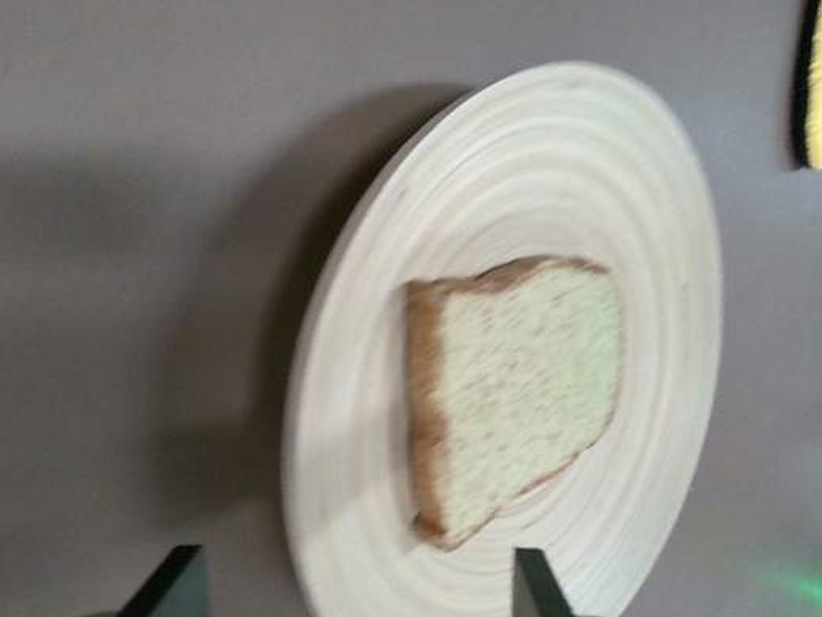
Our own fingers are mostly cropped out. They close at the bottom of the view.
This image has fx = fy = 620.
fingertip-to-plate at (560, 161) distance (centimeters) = 21
